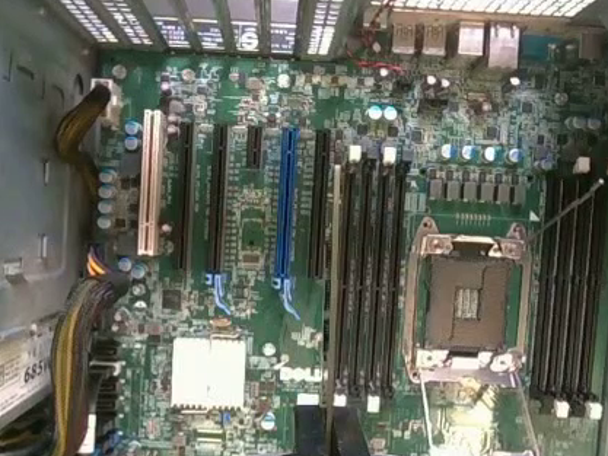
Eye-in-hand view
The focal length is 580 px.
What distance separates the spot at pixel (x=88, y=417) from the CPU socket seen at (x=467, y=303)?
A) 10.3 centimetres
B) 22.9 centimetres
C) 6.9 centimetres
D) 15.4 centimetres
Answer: B
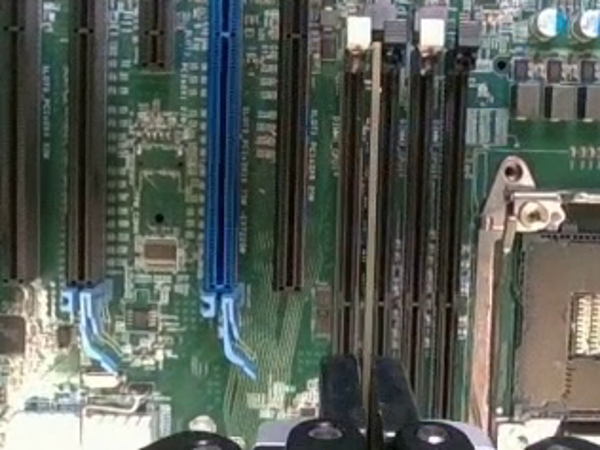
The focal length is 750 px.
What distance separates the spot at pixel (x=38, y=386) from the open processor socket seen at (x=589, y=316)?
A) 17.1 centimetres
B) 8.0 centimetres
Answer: A
